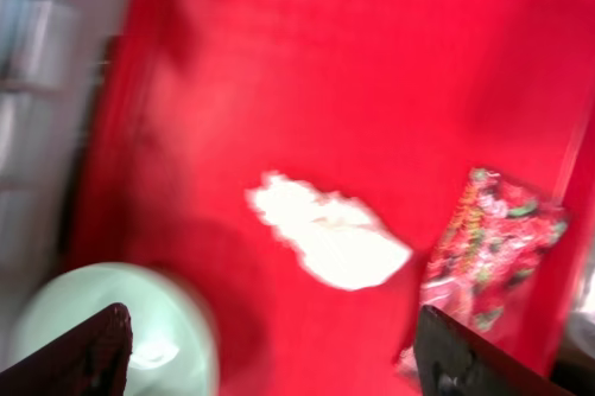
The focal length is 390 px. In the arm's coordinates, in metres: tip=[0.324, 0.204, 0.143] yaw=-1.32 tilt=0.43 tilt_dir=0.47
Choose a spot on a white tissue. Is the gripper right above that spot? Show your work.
White tissue: at (329, 228)
Going straight down, the gripper lands at: (295, 234)
Offset right in the picture ≈ 0.021 m
Offset up in the picture ≈ 0.006 m
Picture right, in the arm's axes = (cos(yaw), sin(yaw)) = (cos(-1.32), sin(-1.32)) = (0.248, -0.969)
Picture up, in the arm's axes = (-sin(yaw), cos(yaw)) = (0.969, 0.248)
Move = offset right · picture right + offset up · picture up = 0.021 · (0.248, -0.969) + 0.006 · (0.969, 0.248) = (0.011, -0.019) m
Goal = tip + move = (0.324, 0.204) + (0.011, -0.019) = (0.335, 0.185) m
Distance to move = √(0.011² + (-0.019)²) = 0.022 m
Lined up (within 0.02 m)? 0.022 ≥ 0.02, so no
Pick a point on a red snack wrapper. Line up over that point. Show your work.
Red snack wrapper: at (508, 224)
Going straight down, the gripper lands at: (295, 234)
Offset right in the picture ≈ 0.126 m
Offset up in the picture ≈ 0.009 m
Picture right, in the arm's axes = (cos(yaw), sin(yaw)) = (cos(-1.32), sin(-1.32)) = (0.248, -0.969)
Picture up, in the arm's axes = (-sin(yaw), cos(yaw)) = (0.969, 0.248)
Move = offset right · picture right + offset up · picture up = 0.126 · (0.248, -0.969) + 0.009 · (0.969, 0.248) = (0.040, -0.120) m
Goal = tip + move = (0.324, 0.204) + (0.040, -0.120) = (0.364, 0.084) m
Distance to move = √(0.040² + (-0.120)²) = 0.126 m
Lined up already (within 0.02 m)? 0.126 ≥ 0.02, so no
